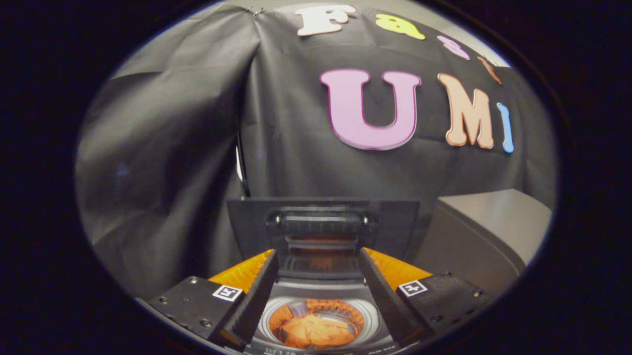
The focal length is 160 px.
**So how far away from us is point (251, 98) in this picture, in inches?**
The depth is 15.3 in.

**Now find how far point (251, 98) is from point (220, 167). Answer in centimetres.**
I'd say 23.7 cm.

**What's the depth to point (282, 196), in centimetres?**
Depth: 50.6 cm.

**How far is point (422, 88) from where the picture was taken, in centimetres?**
Point (422, 88) sits about 35.1 cm away.

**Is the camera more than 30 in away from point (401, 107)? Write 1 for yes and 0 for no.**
0

